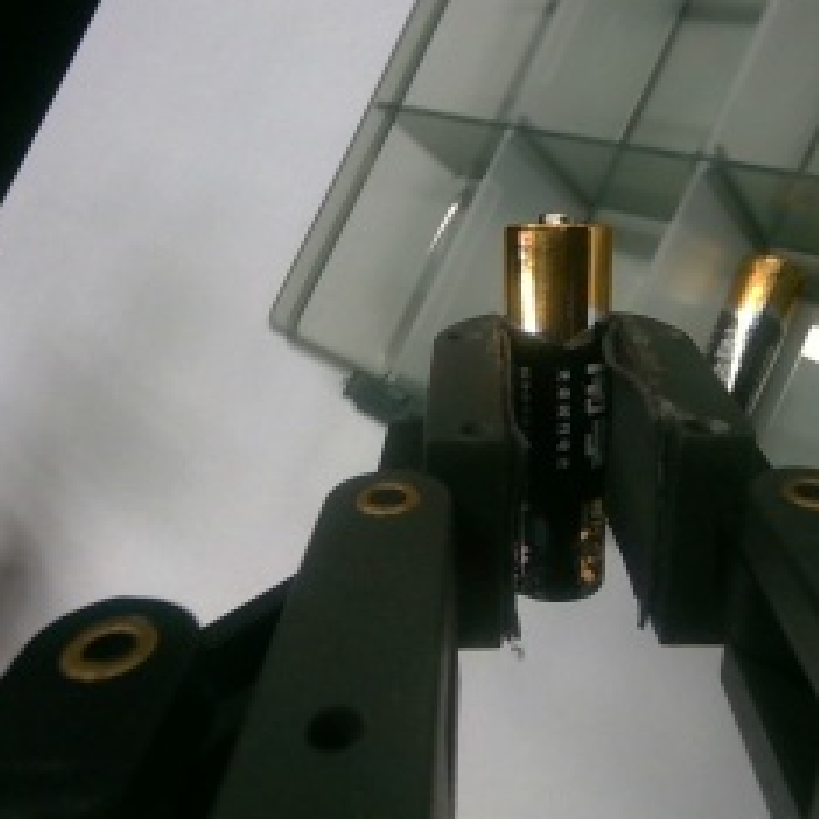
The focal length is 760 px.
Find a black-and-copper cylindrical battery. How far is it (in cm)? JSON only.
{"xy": [764, 288], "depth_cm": 15.8}
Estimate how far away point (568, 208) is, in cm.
19.2
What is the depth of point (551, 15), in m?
0.22
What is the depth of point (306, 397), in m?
0.24
